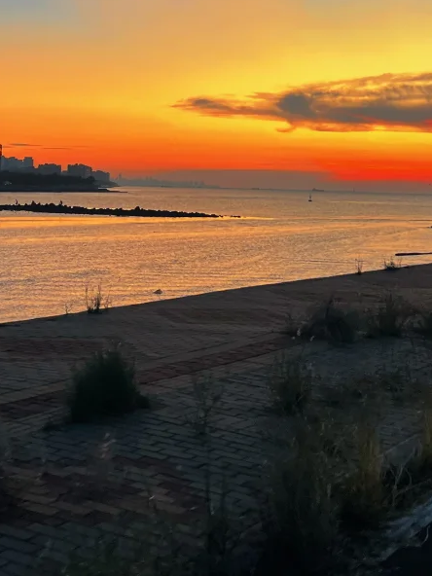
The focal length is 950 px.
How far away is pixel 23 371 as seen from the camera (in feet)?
34.7

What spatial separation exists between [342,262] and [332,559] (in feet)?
118

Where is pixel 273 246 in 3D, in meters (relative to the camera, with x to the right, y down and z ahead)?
(3.26, -2.40, 54.67)

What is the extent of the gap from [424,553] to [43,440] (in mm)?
3170

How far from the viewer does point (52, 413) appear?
336 inches

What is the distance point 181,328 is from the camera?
1443cm

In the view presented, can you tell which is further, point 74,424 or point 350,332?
point 350,332

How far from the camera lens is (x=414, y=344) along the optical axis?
43.2 feet

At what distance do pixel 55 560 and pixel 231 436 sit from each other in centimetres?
292

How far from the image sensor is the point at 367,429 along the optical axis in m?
6.59

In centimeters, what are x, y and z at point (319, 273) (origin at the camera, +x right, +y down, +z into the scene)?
(360, -53, 3389)

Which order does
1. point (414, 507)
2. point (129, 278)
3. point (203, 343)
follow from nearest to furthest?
point (414, 507) < point (203, 343) < point (129, 278)

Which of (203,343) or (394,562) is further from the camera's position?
(203,343)

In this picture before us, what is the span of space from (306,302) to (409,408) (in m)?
9.17

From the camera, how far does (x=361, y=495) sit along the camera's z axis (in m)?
6.08

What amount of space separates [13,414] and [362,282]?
15187 millimetres

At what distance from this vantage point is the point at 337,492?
6012 mm

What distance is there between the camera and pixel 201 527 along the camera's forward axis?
561 centimetres

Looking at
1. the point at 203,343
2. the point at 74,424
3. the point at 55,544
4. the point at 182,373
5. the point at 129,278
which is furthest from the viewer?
the point at 129,278

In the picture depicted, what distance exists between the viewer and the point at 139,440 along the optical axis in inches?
300

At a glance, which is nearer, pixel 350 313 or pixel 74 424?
pixel 74 424

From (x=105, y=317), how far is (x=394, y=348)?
5.05m

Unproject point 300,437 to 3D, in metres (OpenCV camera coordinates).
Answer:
(0.53, 0.96, 6.35)
